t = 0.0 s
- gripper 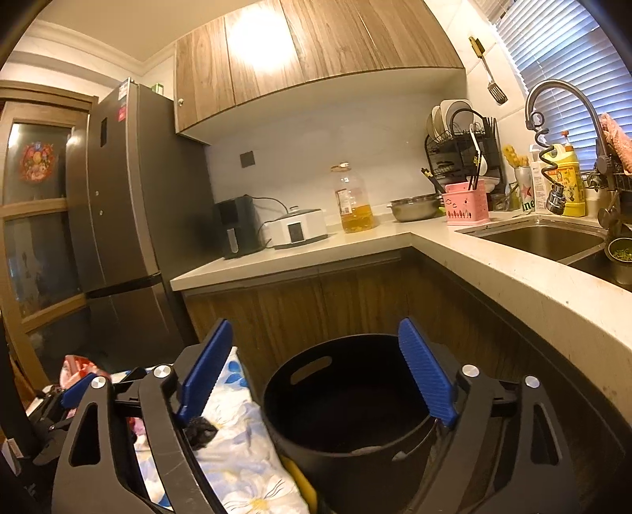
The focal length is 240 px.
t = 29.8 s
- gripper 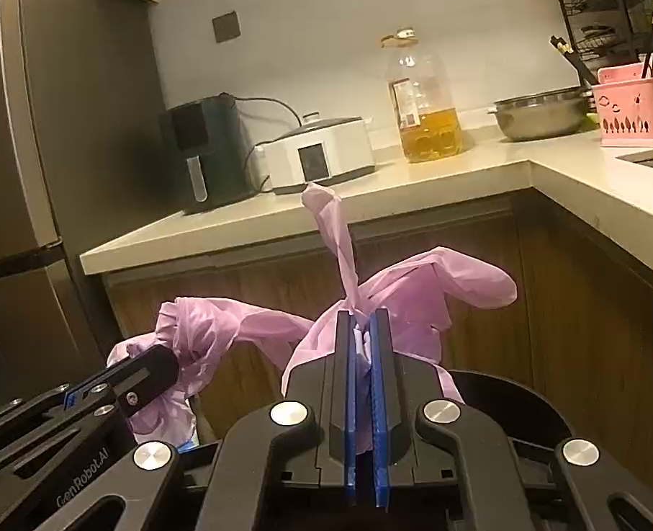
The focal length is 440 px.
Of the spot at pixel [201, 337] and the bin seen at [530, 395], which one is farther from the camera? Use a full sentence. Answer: Checking the bin seen at [530, 395] against the spot at pixel [201, 337], the farther from the camera turns out to be the bin seen at [530, 395].
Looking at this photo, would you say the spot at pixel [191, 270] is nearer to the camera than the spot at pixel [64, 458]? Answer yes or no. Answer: No.
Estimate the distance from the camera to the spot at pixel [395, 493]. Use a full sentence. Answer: The spot at pixel [395, 493] is at a depth of 7.3 centimetres.
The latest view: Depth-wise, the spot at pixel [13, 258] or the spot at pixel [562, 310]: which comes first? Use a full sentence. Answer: Weighing the spot at pixel [13, 258] against the spot at pixel [562, 310] for camera distance, the nearer is the spot at pixel [562, 310].
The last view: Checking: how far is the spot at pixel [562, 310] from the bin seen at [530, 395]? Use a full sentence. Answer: A straight line from the spot at pixel [562, 310] to the bin seen at [530, 395] would be 52.3 centimetres long.
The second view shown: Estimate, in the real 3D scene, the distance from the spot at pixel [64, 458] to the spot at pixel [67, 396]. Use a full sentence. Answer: The estimated distance from the spot at pixel [67, 396] to the spot at pixel [64, 458] is 7.0 centimetres.
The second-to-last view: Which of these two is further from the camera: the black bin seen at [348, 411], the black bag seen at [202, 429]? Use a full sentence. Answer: Of the black bin seen at [348, 411] and the black bag seen at [202, 429], the one with the larger depth is the black bin.
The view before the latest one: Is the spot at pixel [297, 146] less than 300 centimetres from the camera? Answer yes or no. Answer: Yes.
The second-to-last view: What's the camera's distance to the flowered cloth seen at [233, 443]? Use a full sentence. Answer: The camera is separated from the flowered cloth seen at [233, 443] by 25.1 centimetres.
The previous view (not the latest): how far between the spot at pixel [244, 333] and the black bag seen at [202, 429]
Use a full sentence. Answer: The real-world distance between the spot at pixel [244, 333] and the black bag seen at [202, 429] is approximately 67.3 centimetres.
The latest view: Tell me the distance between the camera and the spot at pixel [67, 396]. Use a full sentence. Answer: The spot at pixel [67, 396] lies at roughly 14.2 centimetres from the camera.
